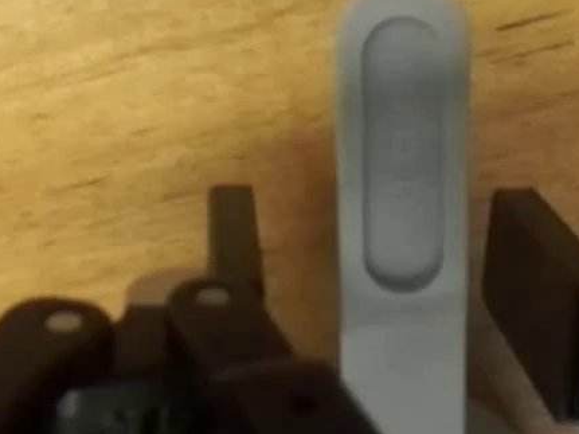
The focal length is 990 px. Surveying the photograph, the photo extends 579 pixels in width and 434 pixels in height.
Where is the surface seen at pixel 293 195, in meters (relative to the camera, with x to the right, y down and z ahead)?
(0.001, -0.005, 0.210)

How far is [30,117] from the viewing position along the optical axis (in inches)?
8.01

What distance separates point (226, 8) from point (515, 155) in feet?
0.22

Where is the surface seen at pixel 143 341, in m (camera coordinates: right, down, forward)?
(-0.019, 0.016, 0.125)

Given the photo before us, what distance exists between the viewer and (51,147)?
0.21 metres

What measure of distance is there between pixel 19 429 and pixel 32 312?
0.069ft

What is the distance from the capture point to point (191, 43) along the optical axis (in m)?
0.20

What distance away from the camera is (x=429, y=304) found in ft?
0.48

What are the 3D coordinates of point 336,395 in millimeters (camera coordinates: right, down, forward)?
(4, 18, 101)

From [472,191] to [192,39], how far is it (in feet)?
0.22

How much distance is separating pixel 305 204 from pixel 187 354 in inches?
3.84

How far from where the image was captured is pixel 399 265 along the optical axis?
5.65 inches

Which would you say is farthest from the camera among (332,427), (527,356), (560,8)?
(560,8)

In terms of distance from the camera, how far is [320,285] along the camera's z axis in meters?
0.22

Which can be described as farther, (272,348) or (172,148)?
(172,148)

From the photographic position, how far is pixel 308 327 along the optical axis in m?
0.22

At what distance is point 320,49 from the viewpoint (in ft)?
0.65

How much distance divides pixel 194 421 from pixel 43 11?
0.353ft

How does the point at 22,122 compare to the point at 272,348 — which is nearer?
the point at 272,348

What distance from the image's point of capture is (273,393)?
10.0 cm

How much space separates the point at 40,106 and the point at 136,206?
1.16 inches

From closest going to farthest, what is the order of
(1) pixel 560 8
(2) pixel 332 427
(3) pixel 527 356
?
(2) pixel 332 427 → (3) pixel 527 356 → (1) pixel 560 8
